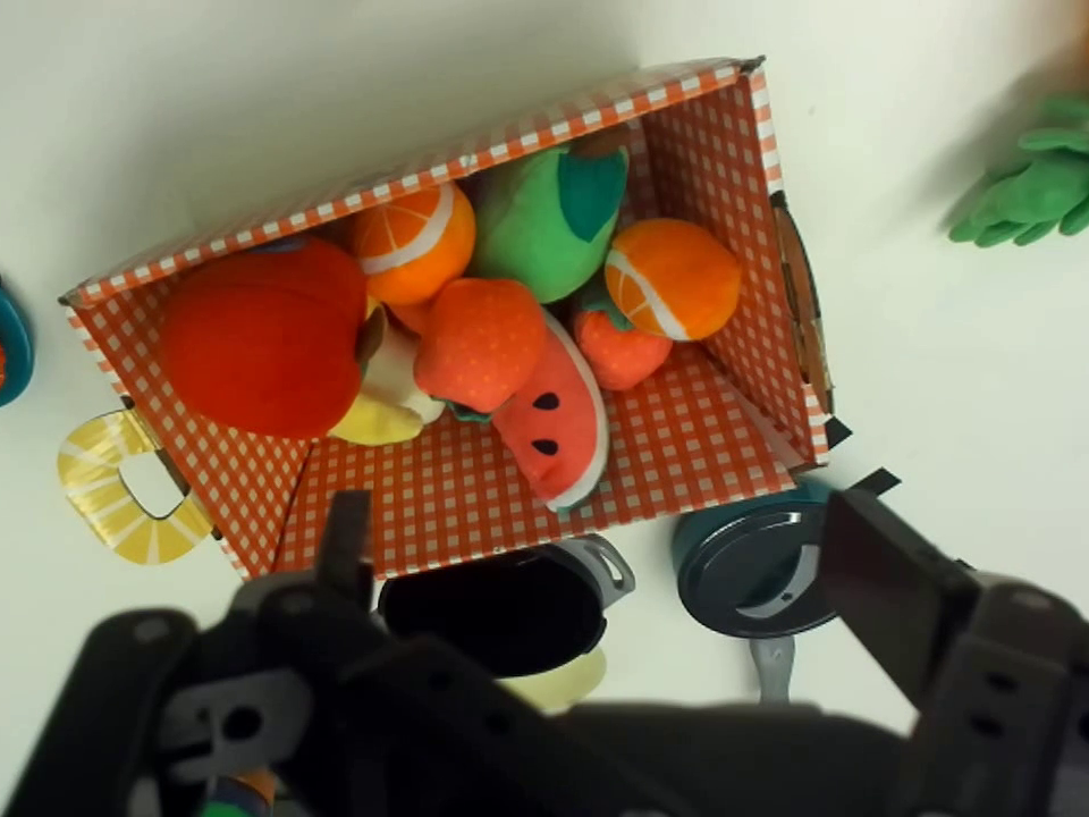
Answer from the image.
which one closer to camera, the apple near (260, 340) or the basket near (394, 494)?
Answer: apple
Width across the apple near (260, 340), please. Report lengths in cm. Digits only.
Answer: 7.3
